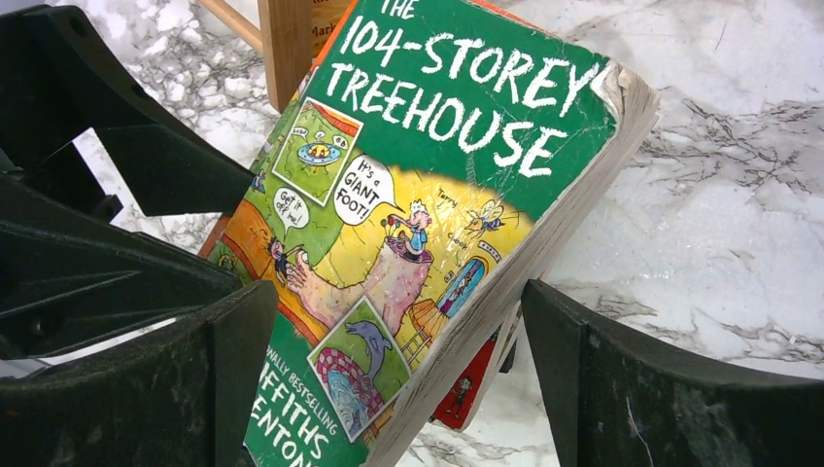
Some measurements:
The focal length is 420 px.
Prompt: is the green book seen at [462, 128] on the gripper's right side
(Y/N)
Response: Y.

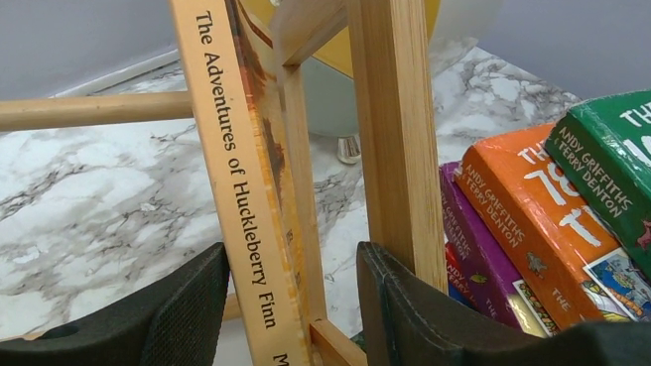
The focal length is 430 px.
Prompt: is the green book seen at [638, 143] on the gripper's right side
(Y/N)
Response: Y.

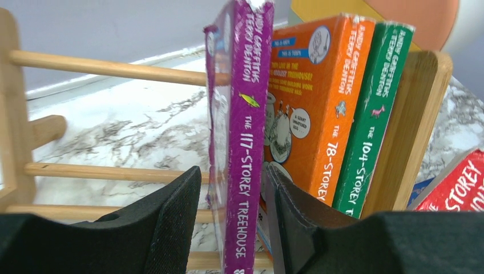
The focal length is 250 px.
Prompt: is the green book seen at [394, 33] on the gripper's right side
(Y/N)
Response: Y.

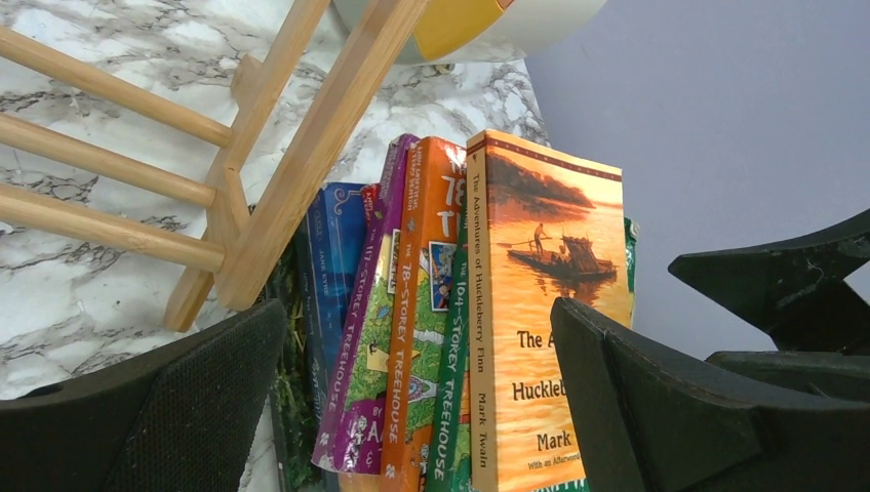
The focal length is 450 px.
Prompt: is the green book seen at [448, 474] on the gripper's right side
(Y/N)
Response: Y.

